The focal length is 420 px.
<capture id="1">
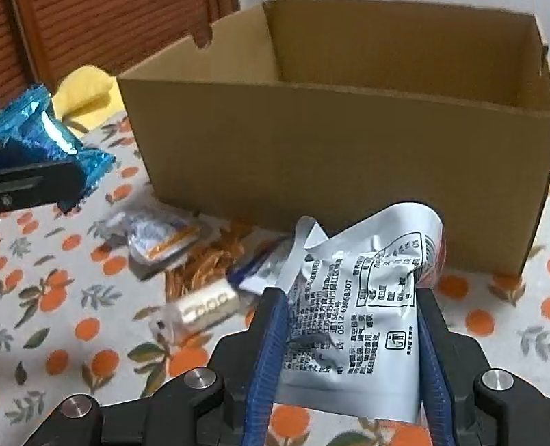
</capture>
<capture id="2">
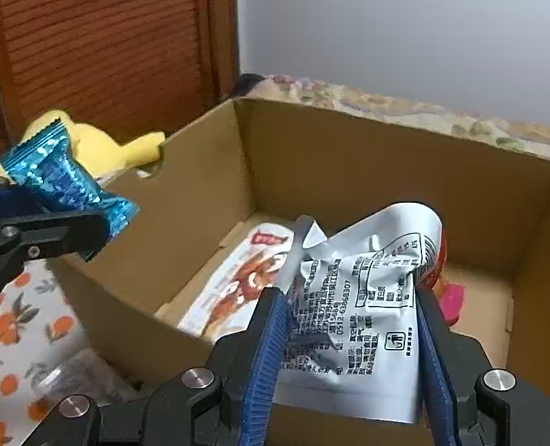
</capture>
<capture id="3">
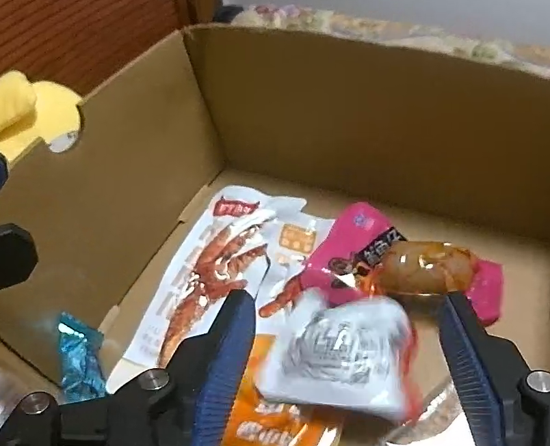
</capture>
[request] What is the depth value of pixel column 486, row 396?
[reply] 7.3 centimeters.
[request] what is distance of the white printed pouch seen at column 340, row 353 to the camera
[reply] 19.2 centimeters.
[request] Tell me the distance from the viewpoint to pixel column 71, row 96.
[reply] 65.9 centimeters.
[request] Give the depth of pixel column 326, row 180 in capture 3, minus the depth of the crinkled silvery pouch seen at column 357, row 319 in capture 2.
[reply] 21.0 centimeters.
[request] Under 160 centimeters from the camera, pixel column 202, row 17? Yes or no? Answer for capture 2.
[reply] Yes.
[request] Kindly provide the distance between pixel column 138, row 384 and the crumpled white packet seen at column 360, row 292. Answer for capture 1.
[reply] 18.8 centimeters.
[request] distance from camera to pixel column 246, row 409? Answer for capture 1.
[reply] 7.6 centimeters.
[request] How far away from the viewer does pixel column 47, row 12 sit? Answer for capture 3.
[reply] 73.5 centimeters.
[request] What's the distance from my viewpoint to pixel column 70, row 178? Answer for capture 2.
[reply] 18.3 centimeters.
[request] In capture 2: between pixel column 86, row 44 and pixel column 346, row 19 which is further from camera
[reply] Pixel column 346, row 19.
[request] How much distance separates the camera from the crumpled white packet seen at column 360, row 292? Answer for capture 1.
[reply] 10.9 centimeters.
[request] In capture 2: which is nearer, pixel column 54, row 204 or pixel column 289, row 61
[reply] Pixel column 54, row 204.
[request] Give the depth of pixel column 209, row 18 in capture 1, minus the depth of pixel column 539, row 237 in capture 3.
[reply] 103.7 centimeters.
